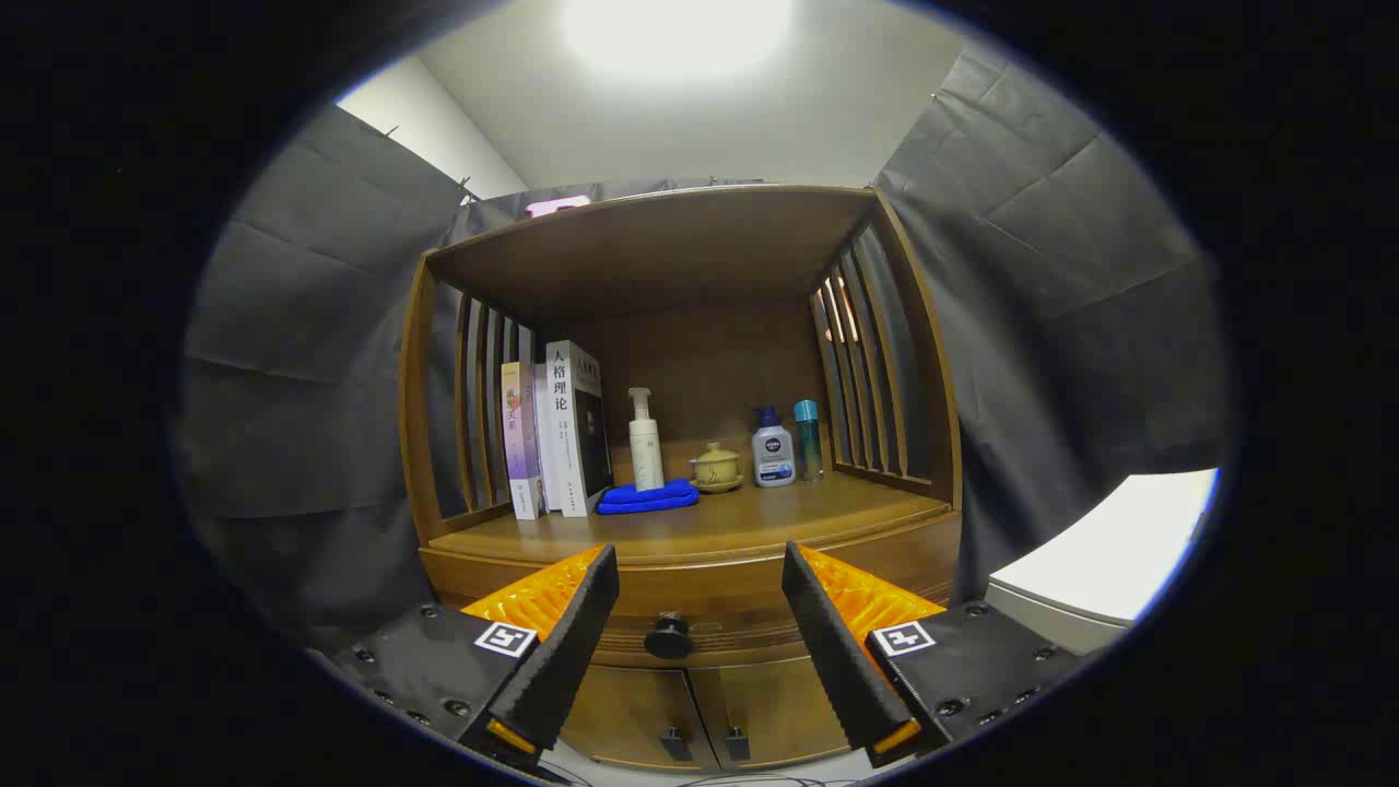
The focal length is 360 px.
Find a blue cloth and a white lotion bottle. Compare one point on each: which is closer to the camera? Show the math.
Blue cloth: pixel (624, 501), depth ≈ 43.9 cm
White lotion bottle: pixel (643, 433), depth ≈ 51.7 cm
Depths: 43.9 < 51.7
Closer to the camera: blue cloth
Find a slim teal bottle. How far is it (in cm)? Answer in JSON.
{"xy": [809, 435], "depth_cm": 53.3}
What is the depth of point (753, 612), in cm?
25.0
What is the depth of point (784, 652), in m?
0.24
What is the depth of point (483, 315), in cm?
44.4
